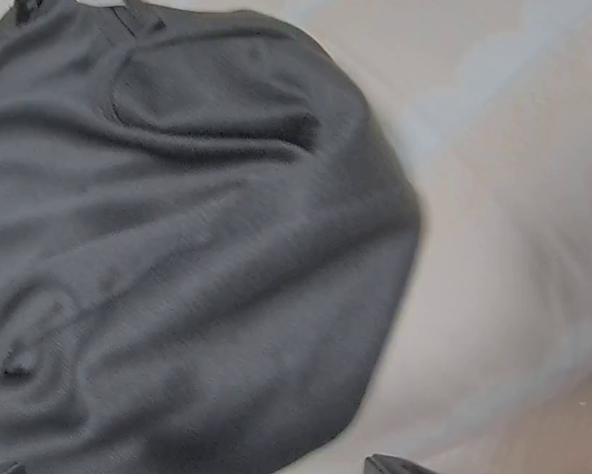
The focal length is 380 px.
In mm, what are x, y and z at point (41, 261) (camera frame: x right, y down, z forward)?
(-113, 9, 144)

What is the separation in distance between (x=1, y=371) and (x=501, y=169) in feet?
0.658

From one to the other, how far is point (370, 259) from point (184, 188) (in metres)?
0.063

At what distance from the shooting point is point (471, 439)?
8.8cm

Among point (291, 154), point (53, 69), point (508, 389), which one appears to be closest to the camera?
point (508, 389)

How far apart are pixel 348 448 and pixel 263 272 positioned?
52mm

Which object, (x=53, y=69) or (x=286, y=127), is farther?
(x=53, y=69)

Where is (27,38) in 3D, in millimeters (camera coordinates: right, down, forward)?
(-221, -184, 257)

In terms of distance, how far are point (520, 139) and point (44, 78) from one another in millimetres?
279

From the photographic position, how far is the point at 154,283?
11.4cm

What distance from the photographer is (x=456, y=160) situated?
0.105 meters

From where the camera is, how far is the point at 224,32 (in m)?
0.119

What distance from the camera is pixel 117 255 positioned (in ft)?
0.404

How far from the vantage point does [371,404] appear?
0.094m

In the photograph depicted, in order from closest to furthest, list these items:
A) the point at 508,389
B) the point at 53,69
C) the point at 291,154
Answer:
the point at 508,389 < the point at 291,154 < the point at 53,69

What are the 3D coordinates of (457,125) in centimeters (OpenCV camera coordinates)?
(4.7, -3.1, 10.8)

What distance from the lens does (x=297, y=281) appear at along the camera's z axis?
99 mm

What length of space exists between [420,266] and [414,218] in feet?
0.040

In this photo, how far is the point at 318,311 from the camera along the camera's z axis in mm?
97

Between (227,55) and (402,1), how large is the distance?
67 mm

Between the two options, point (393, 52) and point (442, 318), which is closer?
point (442, 318)

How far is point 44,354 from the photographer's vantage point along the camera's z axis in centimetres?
12.1
